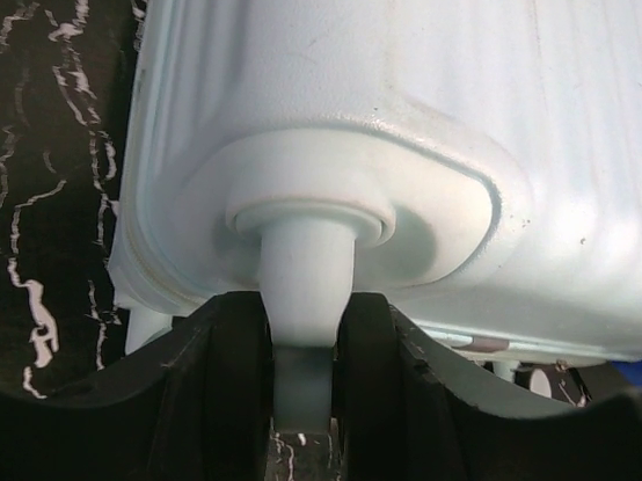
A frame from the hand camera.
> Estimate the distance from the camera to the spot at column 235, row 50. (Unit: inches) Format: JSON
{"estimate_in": 4.3}
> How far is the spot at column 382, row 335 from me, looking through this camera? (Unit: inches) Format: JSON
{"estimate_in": 4.2}
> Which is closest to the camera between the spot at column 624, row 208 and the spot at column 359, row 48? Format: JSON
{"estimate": "spot at column 359, row 48"}
